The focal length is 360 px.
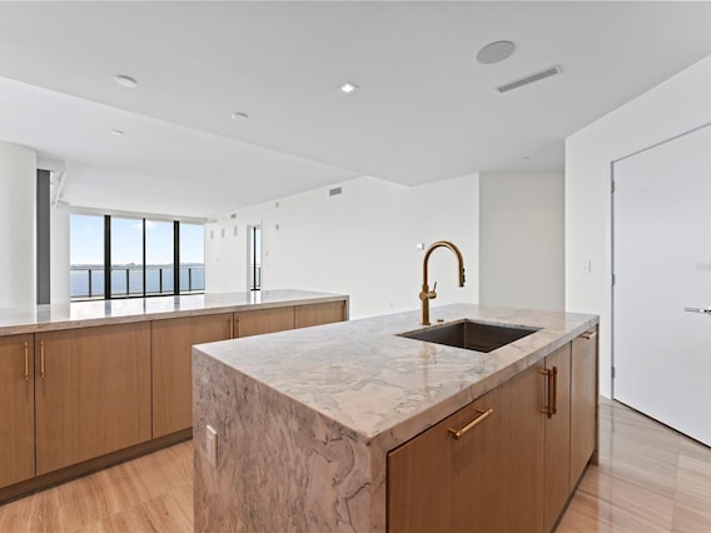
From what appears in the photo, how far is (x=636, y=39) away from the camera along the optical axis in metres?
2.13

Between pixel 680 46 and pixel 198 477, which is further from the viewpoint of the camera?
pixel 680 46

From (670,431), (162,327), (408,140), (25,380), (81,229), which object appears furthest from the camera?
(81,229)

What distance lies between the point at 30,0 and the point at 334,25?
1443 millimetres

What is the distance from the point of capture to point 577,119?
3.28m

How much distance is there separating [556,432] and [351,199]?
5.78 m

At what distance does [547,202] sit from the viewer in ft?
17.3

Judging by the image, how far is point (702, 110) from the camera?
2426mm

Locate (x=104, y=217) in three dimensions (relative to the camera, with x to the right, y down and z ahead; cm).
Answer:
(-676, -133, 933)

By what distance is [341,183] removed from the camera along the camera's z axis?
6.98 metres

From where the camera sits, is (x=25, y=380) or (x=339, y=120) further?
(x=339, y=120)

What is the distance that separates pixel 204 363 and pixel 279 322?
63.3 inches

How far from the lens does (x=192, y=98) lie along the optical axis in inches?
104

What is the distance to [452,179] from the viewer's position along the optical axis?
5.47 metres

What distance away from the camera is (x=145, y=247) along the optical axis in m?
10.1

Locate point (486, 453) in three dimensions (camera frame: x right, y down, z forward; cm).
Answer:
(34, 50, 97)

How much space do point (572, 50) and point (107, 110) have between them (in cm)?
379

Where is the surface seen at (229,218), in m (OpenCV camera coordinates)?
(-3.71, -1.41, 10.35)

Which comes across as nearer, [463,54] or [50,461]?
[50,461]

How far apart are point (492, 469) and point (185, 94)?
9.57ft

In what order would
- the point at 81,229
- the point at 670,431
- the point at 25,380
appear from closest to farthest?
the point at 25,380 → the point at 670,431 → the point at 81,229

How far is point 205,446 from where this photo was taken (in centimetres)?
117

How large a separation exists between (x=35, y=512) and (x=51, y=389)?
1.80 feet
